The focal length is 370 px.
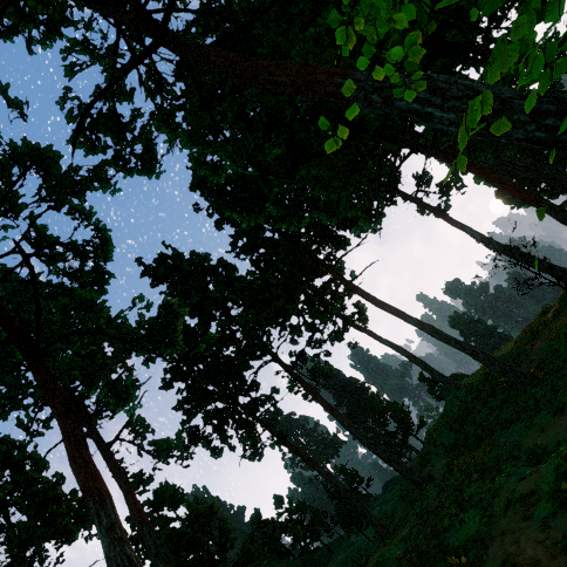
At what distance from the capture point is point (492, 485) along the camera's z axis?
1355 centimetres

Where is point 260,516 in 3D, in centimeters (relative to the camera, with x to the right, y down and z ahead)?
(-227, 2292, 3519)

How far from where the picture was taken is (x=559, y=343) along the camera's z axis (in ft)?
67.0

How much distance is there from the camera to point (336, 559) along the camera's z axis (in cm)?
3450

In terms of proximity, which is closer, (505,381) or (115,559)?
(115,559)

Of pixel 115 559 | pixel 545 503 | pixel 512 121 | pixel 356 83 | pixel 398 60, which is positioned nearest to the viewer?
pixel 398 60

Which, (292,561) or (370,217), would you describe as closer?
(370,217)

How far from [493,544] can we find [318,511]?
44.0 metres

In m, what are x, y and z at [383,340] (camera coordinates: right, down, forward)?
(9.52, 5.54, 35.32)

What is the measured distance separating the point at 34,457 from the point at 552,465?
3696cm

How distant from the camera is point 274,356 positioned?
1217 inches

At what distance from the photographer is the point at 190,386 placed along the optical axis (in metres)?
27.7

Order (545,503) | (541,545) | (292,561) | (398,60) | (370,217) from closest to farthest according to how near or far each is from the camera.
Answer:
(398,60), (541,545), (545,503), (370,217), (292,561)

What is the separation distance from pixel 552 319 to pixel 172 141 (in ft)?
88.1

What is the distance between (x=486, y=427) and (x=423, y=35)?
20662 millimetres

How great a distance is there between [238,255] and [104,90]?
33478mm

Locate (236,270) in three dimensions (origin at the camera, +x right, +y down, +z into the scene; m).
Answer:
(-4.57, -1.14, 36.15)

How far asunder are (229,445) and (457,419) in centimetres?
1768

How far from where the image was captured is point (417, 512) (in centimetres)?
1976

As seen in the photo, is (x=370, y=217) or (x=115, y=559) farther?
(x=370, y=217)

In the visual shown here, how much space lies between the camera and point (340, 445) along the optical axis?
76906mm

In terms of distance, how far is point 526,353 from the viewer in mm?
24542

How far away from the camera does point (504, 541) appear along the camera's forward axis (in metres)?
10.4
